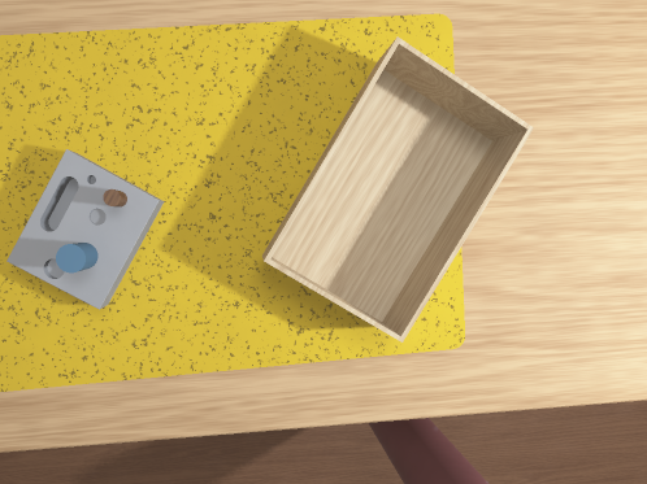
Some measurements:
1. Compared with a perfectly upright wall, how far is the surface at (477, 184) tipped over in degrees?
0
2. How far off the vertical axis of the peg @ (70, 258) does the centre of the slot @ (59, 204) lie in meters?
0.051
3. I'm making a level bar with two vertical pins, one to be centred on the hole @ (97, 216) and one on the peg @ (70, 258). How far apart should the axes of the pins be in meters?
0.038
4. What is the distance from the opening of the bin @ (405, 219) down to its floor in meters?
0.065
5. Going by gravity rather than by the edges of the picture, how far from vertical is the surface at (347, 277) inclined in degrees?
90
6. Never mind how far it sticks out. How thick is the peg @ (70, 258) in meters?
0.025
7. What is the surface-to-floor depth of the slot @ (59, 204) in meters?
0.020
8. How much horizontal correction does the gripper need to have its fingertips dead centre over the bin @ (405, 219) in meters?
0.144
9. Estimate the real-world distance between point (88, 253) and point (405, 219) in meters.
0.303
